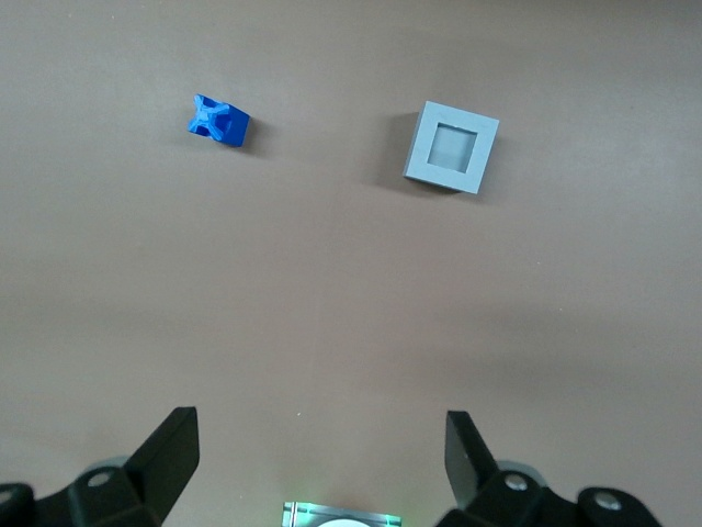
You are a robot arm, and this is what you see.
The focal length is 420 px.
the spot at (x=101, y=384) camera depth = 25.7 in
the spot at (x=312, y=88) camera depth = 22.4 in
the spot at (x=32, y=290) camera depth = 24.7 in
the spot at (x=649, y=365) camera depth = 24.9 in
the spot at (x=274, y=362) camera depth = 25.3 in
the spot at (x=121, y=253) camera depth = 24.2 in
